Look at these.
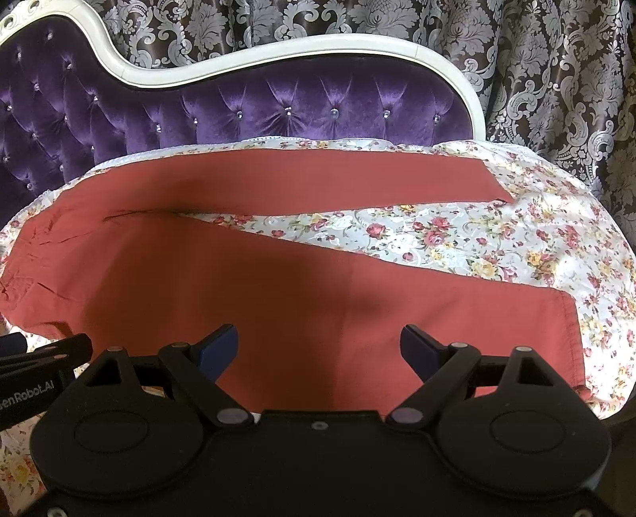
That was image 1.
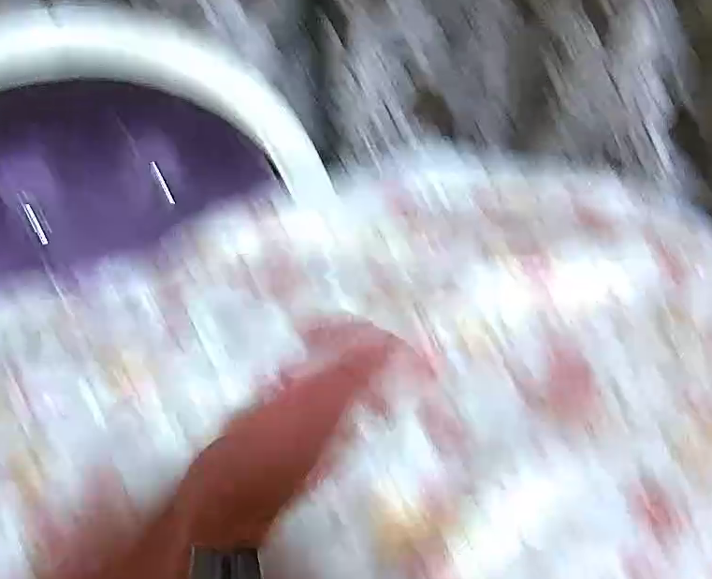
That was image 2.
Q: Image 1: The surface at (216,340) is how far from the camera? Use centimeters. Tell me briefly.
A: About 10.5 cm from the camera.
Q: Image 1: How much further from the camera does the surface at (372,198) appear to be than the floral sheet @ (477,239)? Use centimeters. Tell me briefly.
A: By about 5.9 cm.
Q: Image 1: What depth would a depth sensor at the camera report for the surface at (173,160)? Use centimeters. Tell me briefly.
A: Maybe 46.8 cm.
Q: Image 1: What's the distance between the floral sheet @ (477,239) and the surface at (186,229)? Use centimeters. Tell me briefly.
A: Close to 37.1 cm.
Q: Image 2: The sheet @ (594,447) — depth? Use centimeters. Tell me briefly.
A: Around 32.0 cm.
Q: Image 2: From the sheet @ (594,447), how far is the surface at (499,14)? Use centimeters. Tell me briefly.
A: Around 45.4 cm.
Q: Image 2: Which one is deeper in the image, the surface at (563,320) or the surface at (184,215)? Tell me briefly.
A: The surface at (184,215) is deeper.
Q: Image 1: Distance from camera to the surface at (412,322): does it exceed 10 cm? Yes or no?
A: yes
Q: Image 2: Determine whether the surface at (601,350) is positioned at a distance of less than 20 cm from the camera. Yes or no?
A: no
